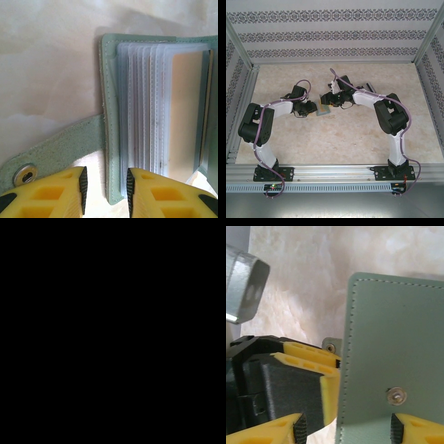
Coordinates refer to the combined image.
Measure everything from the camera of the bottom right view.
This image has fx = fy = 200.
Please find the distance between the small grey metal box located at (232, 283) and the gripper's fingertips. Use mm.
101
